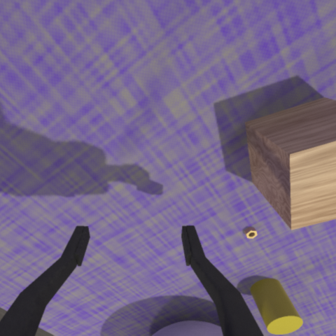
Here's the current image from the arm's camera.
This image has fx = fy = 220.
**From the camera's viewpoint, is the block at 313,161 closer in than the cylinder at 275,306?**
yes

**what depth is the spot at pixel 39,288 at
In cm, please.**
10.7

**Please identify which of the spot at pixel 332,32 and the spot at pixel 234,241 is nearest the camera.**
spot at pixel 332,32

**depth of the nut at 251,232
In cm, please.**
22.4

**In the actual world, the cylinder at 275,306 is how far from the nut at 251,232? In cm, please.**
8.5

